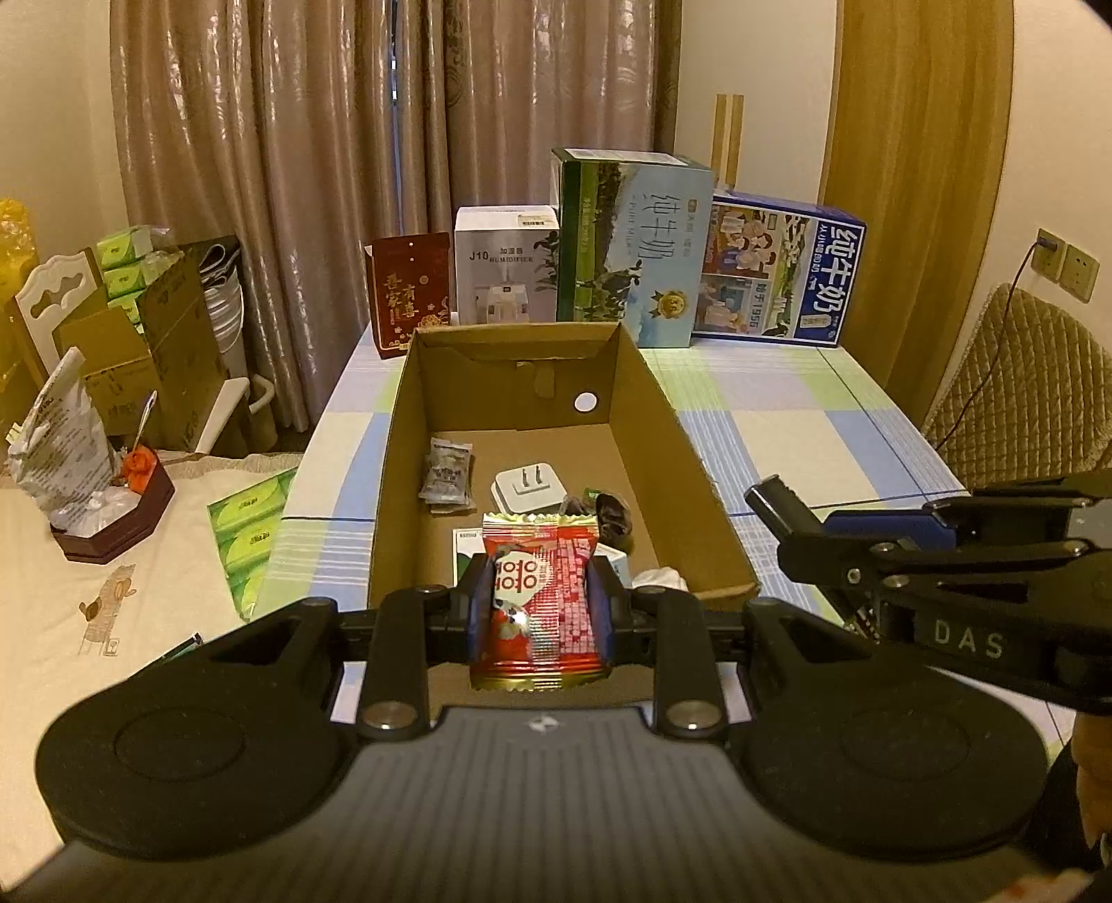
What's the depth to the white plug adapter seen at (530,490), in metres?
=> 0.462 metres, roughly.
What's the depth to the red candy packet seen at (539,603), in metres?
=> 0.145 metres, roughly.
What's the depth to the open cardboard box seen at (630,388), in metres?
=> 0.498 metres, roughly.
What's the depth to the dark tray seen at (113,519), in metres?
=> 0.702 metres, roughly.
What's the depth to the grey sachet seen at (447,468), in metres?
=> 0.490 metres, roughly.
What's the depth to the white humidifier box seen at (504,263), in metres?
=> 0.643 metres, roughly.
